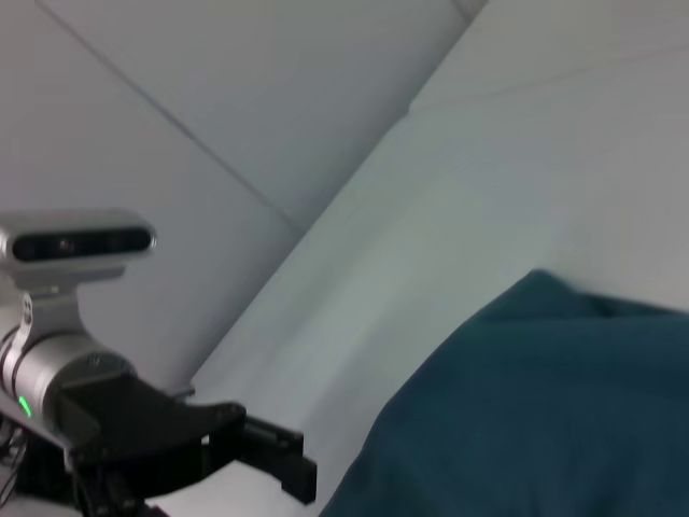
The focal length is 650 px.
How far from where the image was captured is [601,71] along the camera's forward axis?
1.798ft

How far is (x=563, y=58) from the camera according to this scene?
618 mm

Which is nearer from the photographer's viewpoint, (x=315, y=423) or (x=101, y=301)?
(x=315, y=423)

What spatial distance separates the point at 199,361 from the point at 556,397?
1.974ft

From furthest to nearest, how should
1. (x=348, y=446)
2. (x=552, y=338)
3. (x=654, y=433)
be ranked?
(x=348, y=446)
(x=552, y=338)
(x=654, y=433)

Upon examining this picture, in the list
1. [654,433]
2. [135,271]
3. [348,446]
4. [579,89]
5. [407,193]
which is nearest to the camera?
[654,433]

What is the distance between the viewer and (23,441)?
1565mm

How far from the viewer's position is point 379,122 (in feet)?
3.05

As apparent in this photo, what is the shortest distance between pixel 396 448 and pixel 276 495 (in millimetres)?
164

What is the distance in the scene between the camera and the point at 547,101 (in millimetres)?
582

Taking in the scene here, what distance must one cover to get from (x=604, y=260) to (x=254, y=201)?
1.822 ft

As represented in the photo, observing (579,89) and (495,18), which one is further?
(495,18)

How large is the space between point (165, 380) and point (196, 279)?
0.438 ft

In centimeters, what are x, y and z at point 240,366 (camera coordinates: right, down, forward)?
(-11.9, 11.3, 70.7)

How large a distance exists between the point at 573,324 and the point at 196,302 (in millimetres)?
587

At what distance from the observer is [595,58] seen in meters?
0.57

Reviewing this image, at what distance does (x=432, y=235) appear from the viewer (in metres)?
0.57

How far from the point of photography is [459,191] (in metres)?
0.59

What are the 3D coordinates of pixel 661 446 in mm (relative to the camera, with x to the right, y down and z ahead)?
(129, 77, 274)

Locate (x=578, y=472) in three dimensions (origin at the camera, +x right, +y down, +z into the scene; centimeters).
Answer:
(10.2, 9.4, 29.5)

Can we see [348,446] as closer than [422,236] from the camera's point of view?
Yes

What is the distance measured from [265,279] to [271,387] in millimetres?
288

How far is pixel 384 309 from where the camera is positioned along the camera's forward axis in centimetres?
55.0
